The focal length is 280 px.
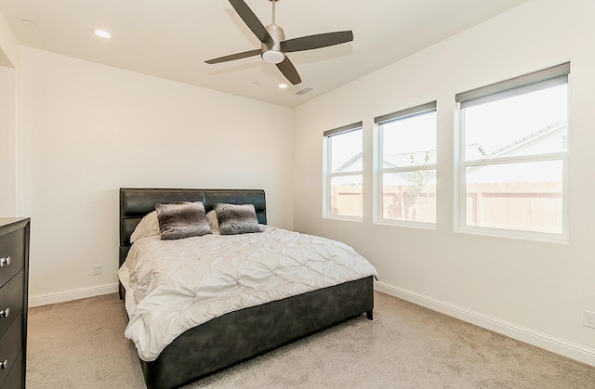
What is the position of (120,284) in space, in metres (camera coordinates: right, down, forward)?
(-2.03, 1.03, 3.17)

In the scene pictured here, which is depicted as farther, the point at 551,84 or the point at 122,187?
the point at 122,187

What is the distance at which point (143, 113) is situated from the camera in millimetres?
3648

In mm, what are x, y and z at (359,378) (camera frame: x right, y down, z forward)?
(413, 1230, 1851)

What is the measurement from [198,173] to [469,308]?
12.1 feet

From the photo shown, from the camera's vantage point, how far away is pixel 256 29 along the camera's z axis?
1.95 m

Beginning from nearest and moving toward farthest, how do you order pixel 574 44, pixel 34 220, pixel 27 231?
pixel 27 231, pixel 574 44, pixel 34 220

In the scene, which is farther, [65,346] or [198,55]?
[198,55]

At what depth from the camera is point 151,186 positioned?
12.1 feet

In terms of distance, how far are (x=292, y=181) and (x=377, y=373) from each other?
356cm

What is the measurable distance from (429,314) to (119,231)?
3695mm

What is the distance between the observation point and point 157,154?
3744 millimetres

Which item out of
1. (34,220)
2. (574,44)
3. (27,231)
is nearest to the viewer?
(27,231)

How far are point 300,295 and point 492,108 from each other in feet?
8.19

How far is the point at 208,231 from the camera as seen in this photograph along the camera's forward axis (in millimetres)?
3248

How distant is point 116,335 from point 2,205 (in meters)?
1.84

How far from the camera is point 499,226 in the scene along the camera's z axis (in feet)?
8.48

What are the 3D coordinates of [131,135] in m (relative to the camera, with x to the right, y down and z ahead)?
(-2.14, -0.77, 3.57)

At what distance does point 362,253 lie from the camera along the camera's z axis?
3.74 metres

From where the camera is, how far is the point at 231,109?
436 cm

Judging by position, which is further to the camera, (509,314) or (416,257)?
(416,257)

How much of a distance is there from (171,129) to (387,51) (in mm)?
2933

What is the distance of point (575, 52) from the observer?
2.08m
